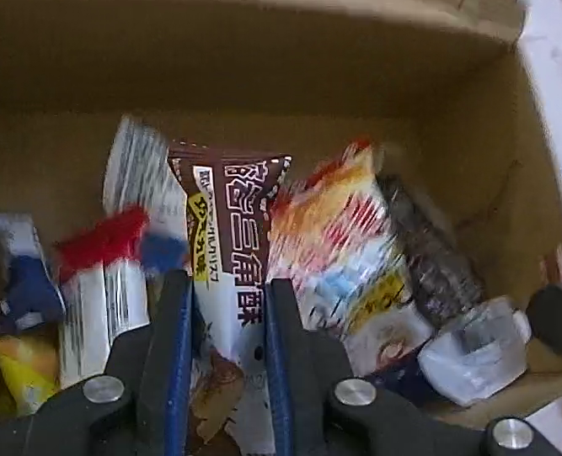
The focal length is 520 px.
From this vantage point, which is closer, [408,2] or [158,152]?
[158,152]

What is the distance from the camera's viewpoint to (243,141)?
0.28 metres

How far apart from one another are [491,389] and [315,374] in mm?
182

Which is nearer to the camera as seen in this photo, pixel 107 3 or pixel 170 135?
pixel 107 3

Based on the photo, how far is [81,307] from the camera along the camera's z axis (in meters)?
0.17

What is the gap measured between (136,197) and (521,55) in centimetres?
20.8

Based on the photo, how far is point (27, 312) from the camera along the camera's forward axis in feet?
0.54

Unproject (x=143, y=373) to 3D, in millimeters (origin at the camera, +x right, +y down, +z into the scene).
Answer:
(-23, 26, 86)

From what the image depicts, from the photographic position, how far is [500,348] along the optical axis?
0.25 meters

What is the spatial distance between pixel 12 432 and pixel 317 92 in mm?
240

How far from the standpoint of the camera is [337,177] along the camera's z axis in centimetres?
21.9

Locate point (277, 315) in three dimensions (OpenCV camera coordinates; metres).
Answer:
(-0.001, 0.018, 0.107)

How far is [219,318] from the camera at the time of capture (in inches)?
4.60

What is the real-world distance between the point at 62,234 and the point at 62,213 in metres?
0.01

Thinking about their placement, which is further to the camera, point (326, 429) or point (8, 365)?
point (8, 365)

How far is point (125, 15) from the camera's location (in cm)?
18.3

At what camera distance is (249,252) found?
0.13 meters

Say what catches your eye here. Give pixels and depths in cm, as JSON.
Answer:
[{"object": "flat brown packet", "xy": [226, 211], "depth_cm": 13.0}, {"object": "cardboard box", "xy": [223, 26], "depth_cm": 20.2}]
